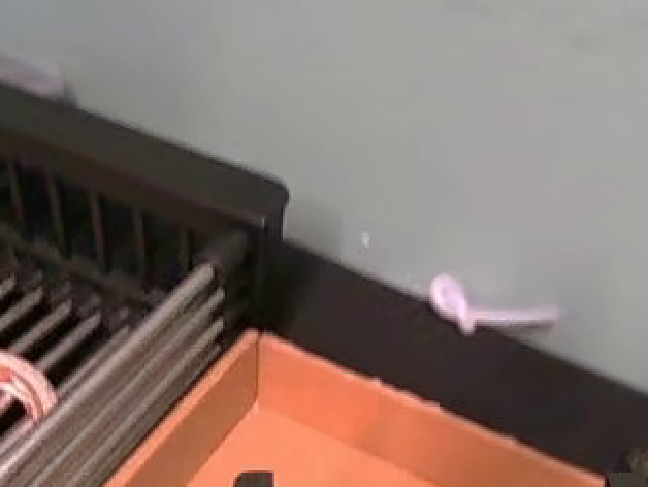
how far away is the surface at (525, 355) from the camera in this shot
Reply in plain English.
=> Estimated at 0.396m.
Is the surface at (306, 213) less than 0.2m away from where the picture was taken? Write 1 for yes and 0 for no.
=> 0
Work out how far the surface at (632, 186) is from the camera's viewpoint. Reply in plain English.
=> 0.344m, roughly.
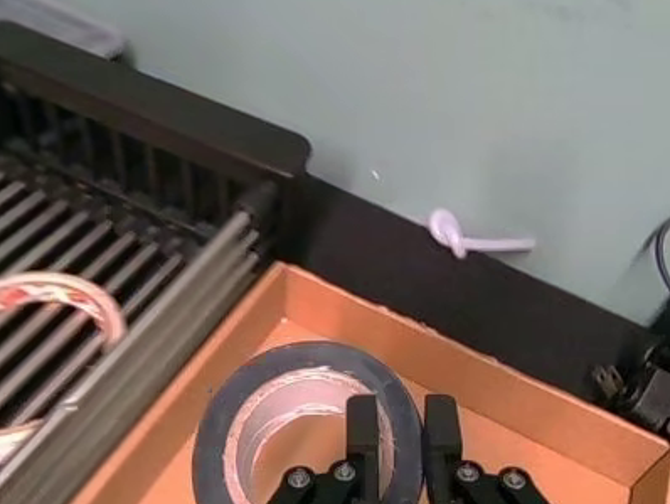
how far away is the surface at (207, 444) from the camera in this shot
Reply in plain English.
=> Estimated at 0.184m.
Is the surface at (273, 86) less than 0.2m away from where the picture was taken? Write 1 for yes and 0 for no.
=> 0
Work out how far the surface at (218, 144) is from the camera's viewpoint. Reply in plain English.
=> 0.318m, roughly.
